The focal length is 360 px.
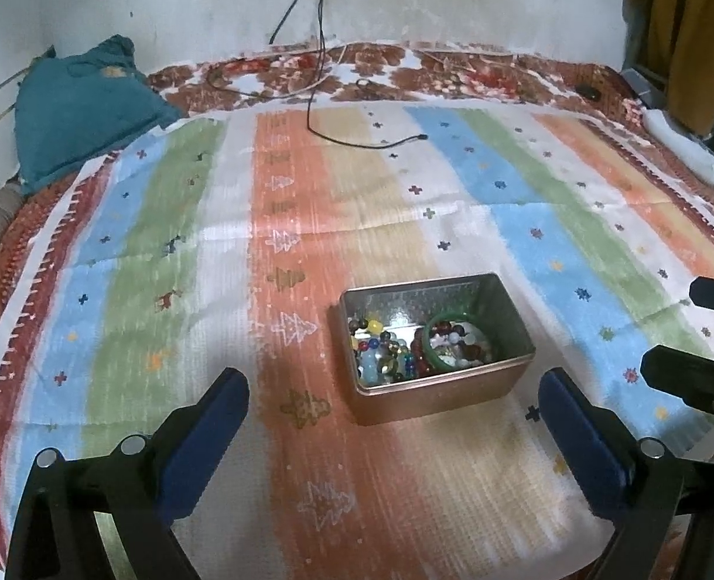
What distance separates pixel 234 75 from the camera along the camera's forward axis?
802 mm

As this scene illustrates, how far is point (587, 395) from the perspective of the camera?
0.282 m

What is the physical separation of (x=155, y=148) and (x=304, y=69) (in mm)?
469

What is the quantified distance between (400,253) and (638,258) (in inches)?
14.62

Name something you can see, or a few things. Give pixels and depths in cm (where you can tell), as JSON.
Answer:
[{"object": "green bangle", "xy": [448, 346]}, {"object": "open metal tin", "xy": [434, 399], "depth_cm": 26.2}, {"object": "white power strip", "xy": [692, 150], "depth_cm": 65.2}, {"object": "teal pillow", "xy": [82, 115]}, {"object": "striped cloth", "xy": [293, 215], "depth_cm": 45.9}, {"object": "black cable", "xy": [375, 147]}]

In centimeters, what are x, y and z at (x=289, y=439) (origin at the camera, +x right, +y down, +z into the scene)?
(-5.5, 11.7, 26.3)

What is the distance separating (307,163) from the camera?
1.791 feet

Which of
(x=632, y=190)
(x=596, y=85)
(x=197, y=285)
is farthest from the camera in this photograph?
(x=596, y=85)

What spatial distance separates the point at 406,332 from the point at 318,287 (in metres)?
0.105

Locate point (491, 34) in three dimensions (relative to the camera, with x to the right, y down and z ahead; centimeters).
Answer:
(42.1, -84.1, 90.2)

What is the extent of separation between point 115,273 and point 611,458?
0.490 m

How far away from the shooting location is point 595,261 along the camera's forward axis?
41.4 cm

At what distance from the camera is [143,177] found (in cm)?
53.0

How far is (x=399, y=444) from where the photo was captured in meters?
0.267

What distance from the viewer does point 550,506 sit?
212 millimetres

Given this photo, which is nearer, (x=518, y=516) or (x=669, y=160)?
(x=518, y=516)

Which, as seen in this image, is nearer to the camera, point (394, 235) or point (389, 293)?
point (389, 293)

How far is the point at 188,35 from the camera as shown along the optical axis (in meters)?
0.788
